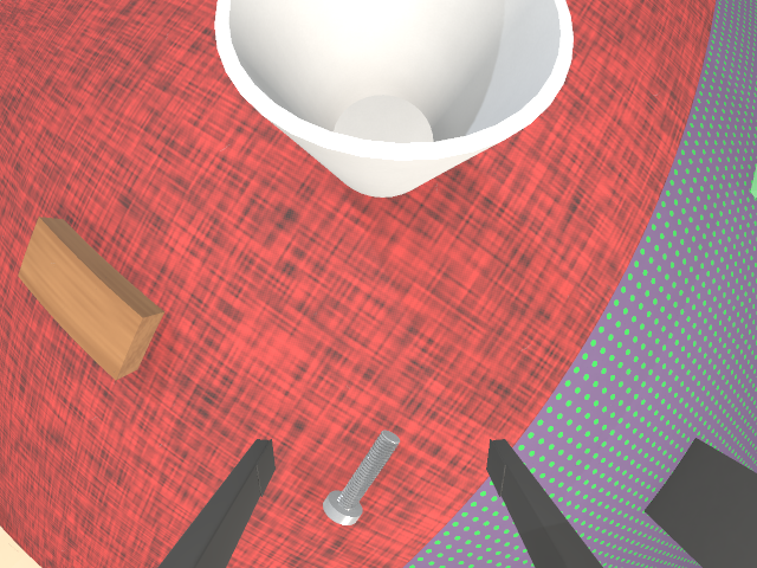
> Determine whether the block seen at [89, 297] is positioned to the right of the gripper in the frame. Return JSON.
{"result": false}
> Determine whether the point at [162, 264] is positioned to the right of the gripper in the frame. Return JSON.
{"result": false}
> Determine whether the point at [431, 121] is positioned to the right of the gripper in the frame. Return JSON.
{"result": true}
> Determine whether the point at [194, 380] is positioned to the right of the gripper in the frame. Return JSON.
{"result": false}
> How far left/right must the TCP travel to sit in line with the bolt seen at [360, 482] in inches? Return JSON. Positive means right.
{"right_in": -0.4}
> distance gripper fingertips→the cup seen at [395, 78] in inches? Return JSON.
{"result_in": 6.3}
